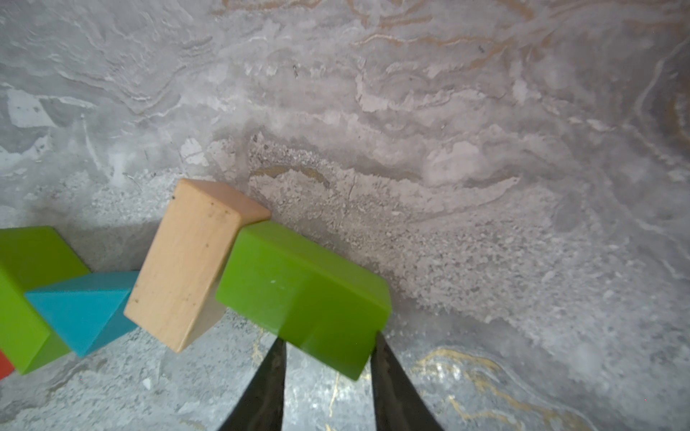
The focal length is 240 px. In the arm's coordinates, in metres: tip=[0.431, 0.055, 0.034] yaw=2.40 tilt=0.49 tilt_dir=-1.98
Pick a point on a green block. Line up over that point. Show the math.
Green block: at (298, 284)
Where the gripper would land: (332, 349)
Gap right in the picture ≈ -0.009 m
Gap up in the picture ≈ 0.027 m
Picture right, in the arm's axes = (cos(yaw), sin(yaw)) = (cos(2.40), sin(2.40)) = (-0.737, 0.675)
Picture up, in the arm's axes = (-sin(yaw), cos(yaw)) = (-0.675, -0.737)
Move = gap right × picture right + gap up × picture up = -0.009 × (-0.737, 0.675) + 0.027 × (-0.675, -0.737) = (-0.012, -0.026) m
New position = tip + move = (0.431, 0.055) + (-0.012, -0.026) = (0.419, 0.029) m
Length of the move = √((-0.012)² + (-0.026)²) = 0.029 m
Already lined up (within 0.02 m)? 0.029 ≥ 0.02, so no
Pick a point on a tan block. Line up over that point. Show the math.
Tan block: at (187, 261)
Where the gripper would land: (332, 349)
Gap right in the picture ≈ -0.055 m
Gap up in the picture ≈ 0.032 m
Picture right, in the arm's axes = (cos(yaw), sin(yaw)) = (cos(2.40), sin(2.40)) = (-0.737, 0.675)
Picture up, in the arm's axes = (-sin(yaw), cos(yaw)) = (-0.675, -0.737)
Move = gap right × picture right + gap up × picture up = -0.055 × (-0.737, 0.675) + 0.032 × (-0.675, -0.737) = (0.019, -0.061) m
New position = tip + move = (0.431, 0.055) + (0.019, -0.061) = (0.450, -0.006) m
Length of the move = √(0.019² + (-0.061)²) = 0.064 m
Already lined up (within 0.02 m)? 0.064 ≥ 0.02, so no
